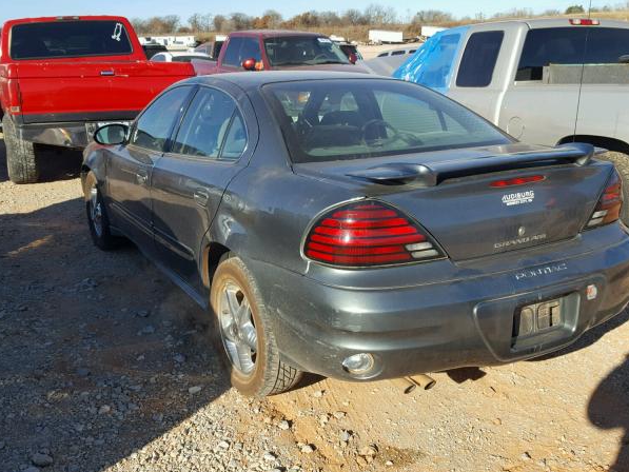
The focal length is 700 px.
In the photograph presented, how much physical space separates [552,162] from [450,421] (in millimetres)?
1262

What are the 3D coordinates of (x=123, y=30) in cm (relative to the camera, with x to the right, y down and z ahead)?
(-277, -299, 1018)

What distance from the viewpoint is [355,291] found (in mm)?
2690

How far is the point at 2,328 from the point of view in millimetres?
4420

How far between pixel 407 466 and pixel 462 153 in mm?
1432

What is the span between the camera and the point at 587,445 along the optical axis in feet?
9.88

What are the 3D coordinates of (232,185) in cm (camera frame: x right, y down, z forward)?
(-40, -24, 340)

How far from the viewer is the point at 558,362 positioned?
3.74 m

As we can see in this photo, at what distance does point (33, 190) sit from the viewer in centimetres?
881

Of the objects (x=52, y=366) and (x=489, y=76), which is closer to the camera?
(x=52, y=366)

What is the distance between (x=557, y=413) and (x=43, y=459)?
232cm

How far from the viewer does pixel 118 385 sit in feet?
12.0

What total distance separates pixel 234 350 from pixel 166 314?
1.16 metres

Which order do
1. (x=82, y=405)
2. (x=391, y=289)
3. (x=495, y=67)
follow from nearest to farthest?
(x=391, y=289) < (x=82, y=405) < (x=495, y=67)

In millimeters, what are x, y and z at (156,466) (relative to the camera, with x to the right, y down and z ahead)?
(-673, 980, 2988)

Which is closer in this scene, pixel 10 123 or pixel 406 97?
pixel 406 97

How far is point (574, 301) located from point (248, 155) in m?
1.65

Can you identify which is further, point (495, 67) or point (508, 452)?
point (495, 67)

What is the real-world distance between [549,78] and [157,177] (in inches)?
132

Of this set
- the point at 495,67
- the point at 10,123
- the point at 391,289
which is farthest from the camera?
the point at 10,123

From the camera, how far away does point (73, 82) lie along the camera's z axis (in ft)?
26.6

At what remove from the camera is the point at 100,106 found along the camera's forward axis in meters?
8.30

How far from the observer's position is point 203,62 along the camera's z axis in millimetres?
14254
